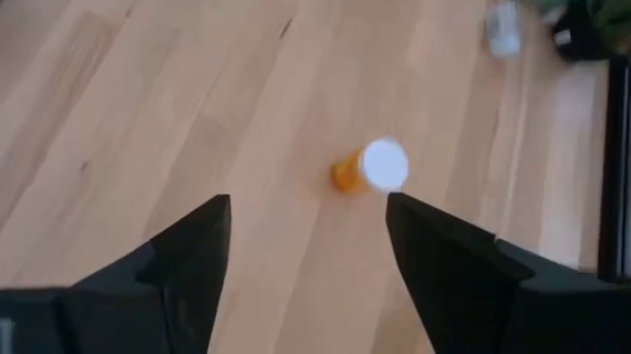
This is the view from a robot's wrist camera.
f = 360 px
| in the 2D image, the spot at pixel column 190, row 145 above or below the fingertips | Above |
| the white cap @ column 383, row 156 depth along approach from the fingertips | 0.191 meters |
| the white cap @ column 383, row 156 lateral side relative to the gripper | Right |
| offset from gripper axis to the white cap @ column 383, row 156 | Right 0.081 meters, then down 0.056 meters |
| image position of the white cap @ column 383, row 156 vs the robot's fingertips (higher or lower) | Higher |
